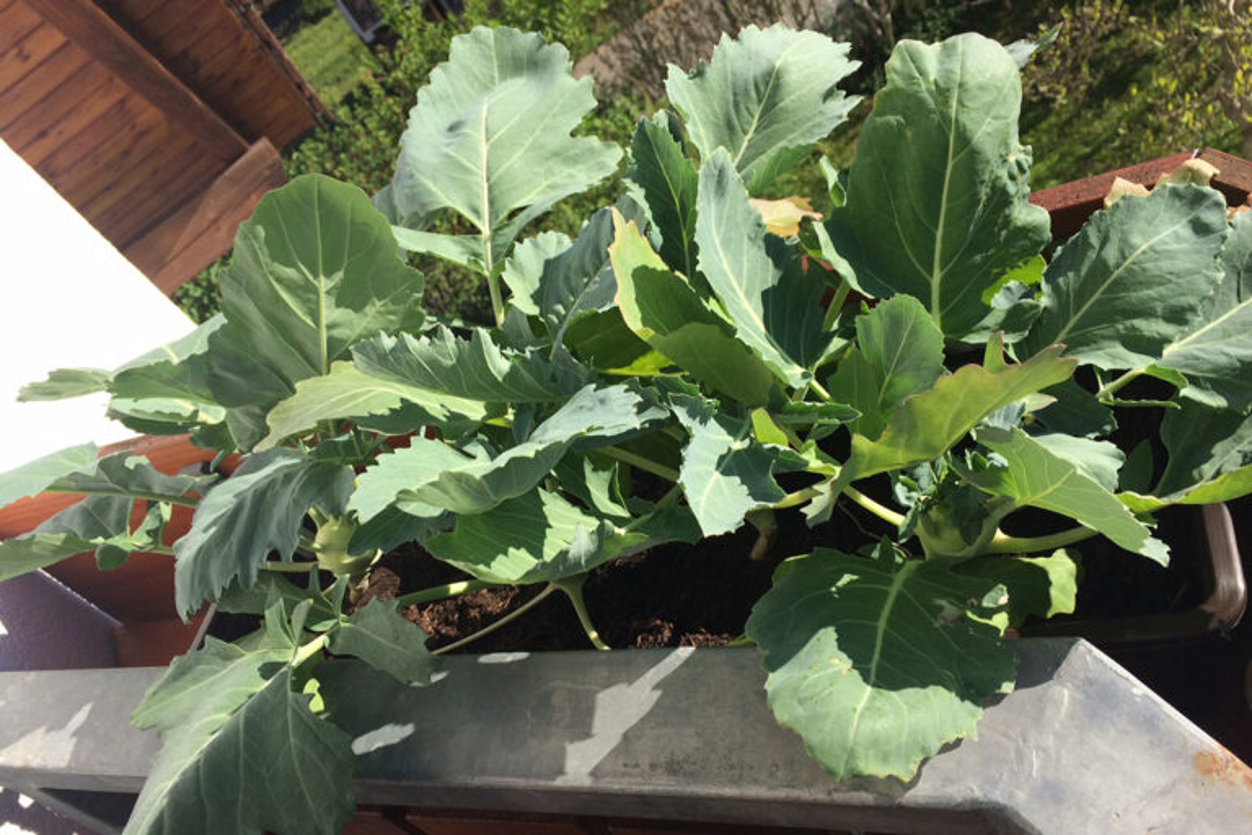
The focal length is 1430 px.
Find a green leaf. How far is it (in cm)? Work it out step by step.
Location: (941, 181)
Opposite edges: (944, 335), (961, 35)
Apparent span = sqrt((961 - 944)^2 + (335 - 35)^2) = 300 px
True span ≈ 18.5 cm
Depth = focal length * true span / apparent span = 1430 * 18.5 / 300 = 88.2 cm
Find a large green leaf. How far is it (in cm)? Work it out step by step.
Location: (491, 472)
Opposite edges: (354, 508), (654, 406)
Apparent span = sqrt((654 - 354)^2 + (508 - 406)^2) = 317 px
True span ≈ 18.3 cm
Depth = focal length * true span / apparent span = 1430 * 18.3 / 317 = 82.6 cm
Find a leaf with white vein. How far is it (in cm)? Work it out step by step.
Location: (881, 658)
Opposite edges: (750, 638), (1014, 667)
Apparent span = sqrt((1014 - 750)^2 + (667 - 638)^2) = 266 px
True span ≈ 15.2 cm
Depth = focal length * true span / apparent span = 1430 * 15.2 / 266 = 81.7 cm
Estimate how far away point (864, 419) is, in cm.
89.3
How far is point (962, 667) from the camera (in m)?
0.806
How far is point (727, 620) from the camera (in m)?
1.020
